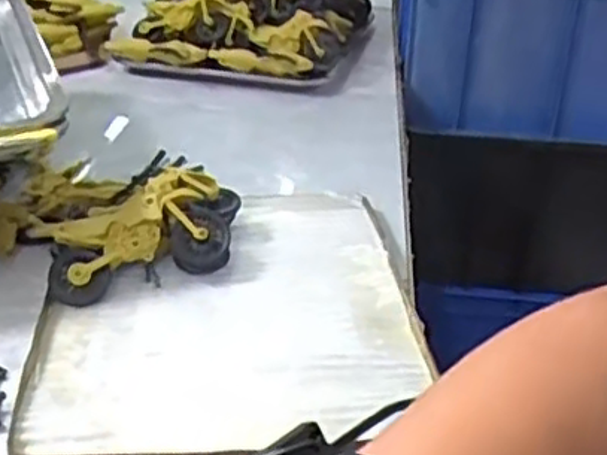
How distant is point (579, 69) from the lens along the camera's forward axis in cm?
110.5

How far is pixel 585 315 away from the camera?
365mm

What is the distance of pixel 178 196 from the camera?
610mm

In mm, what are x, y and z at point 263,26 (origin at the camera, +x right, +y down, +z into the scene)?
(-44, -223, 984)

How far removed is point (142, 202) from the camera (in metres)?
0.593

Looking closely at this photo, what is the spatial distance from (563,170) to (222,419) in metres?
0.823

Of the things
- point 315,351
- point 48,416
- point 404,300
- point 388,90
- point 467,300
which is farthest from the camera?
point 467,300

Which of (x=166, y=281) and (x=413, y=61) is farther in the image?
(x=413, y=61)

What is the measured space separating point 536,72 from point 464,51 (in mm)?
101

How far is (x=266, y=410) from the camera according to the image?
492mm

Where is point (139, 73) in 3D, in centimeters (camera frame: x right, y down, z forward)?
(-17.8, -16.7, 97.4)

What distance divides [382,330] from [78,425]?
196 mm

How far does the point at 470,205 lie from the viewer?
4.064ft

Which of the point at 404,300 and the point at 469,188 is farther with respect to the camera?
the point at 469,188

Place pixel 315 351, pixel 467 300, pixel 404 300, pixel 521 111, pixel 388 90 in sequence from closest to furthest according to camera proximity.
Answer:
pixel 315 351 → pixel 404 300 → pixel 388 90 → pixel 521 111 → pixel 467 300

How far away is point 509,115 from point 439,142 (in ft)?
0.312

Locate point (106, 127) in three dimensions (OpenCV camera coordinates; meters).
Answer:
(-0.209, -0.106, 0.949)

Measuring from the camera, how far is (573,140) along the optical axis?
1138 mm

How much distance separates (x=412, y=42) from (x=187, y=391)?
667 mm

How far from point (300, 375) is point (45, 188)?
12.06 inches

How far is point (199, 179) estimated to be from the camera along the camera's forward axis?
0.654 m

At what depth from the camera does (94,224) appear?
1.947 ft

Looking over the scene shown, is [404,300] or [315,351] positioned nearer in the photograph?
[315,351]
